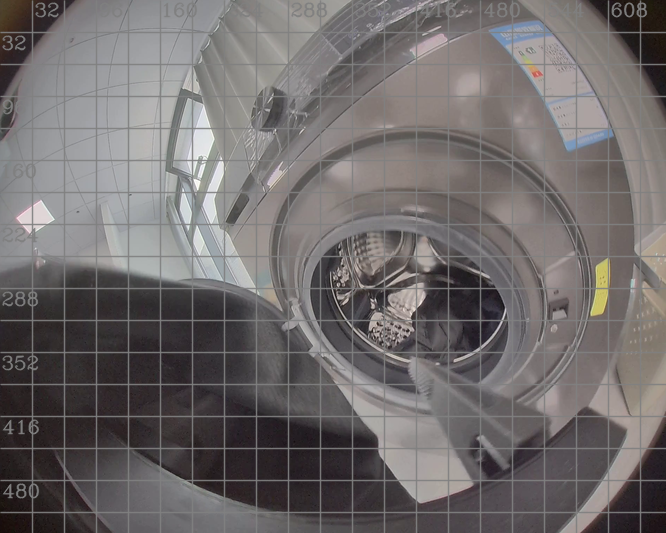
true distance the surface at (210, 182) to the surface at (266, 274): 90.3 in
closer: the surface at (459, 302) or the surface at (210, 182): the surface at (459, 302)
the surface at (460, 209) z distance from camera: 5.1 in
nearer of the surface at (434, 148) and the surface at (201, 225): the surface at (434, 148)
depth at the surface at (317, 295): 12.5 in
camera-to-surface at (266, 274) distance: 14.0 in
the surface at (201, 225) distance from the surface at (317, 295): 109.0 in
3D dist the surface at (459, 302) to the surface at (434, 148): 12.5 in
